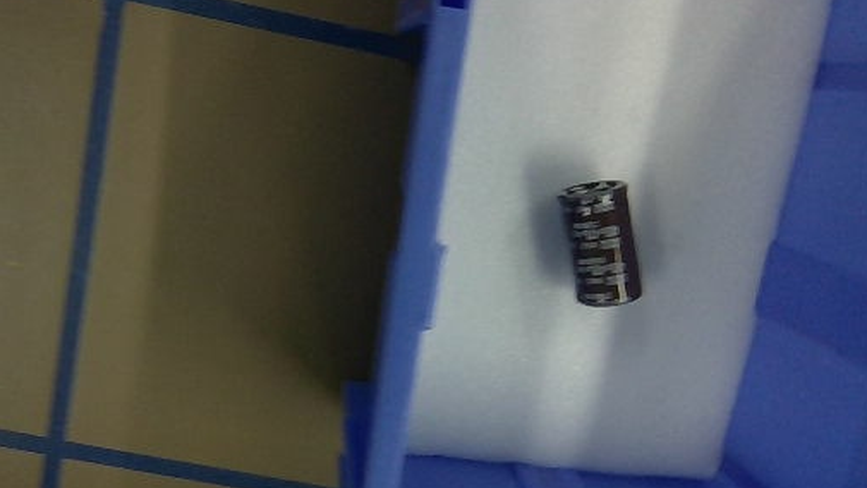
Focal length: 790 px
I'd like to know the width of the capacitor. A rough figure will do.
approximately 3 cm
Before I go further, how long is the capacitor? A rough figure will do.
approximately 6 cm
